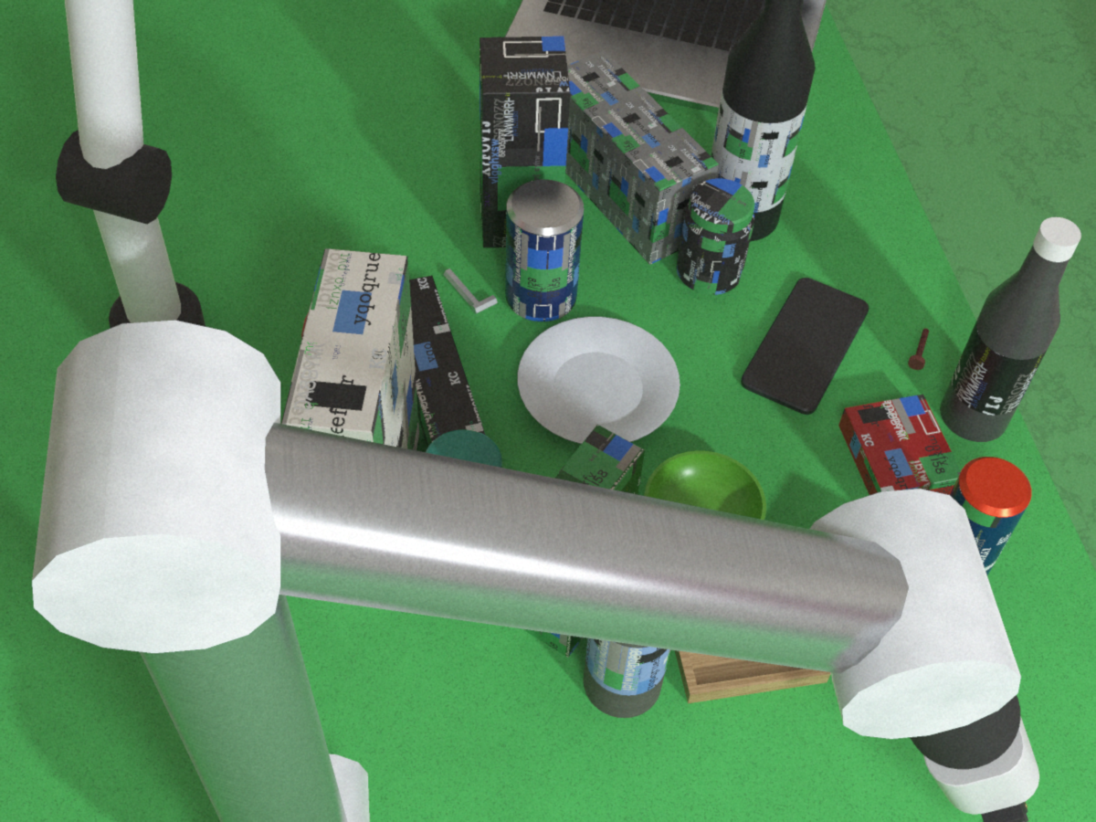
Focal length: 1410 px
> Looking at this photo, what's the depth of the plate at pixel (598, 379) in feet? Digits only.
4.1
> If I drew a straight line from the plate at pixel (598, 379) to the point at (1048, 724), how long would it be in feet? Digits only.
1.5
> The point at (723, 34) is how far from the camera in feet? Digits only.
5.0
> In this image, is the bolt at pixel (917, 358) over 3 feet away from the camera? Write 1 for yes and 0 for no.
1
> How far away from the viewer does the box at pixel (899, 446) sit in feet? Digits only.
3.9
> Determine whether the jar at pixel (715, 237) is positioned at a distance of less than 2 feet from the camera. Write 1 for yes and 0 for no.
0
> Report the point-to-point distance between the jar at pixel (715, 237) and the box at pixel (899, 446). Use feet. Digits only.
0.8
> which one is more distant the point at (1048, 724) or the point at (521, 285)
point at (521, 285)
